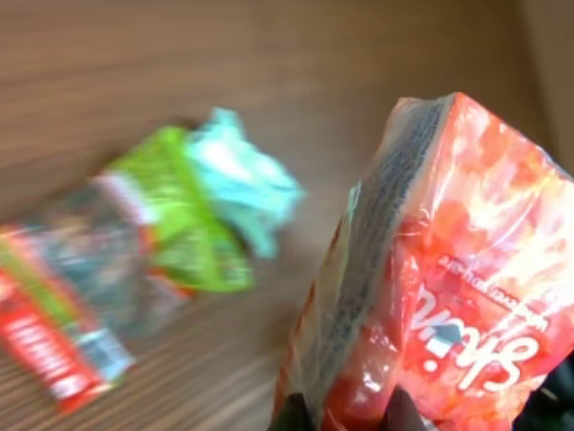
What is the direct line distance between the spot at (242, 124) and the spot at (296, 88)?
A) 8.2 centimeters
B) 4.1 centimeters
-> A) 8.2 centimeters
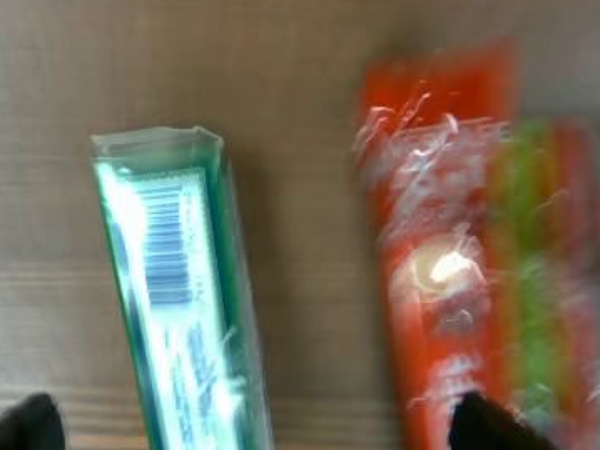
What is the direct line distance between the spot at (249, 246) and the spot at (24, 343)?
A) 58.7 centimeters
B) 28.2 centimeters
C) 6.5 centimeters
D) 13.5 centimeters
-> C) 6.5 centimeters
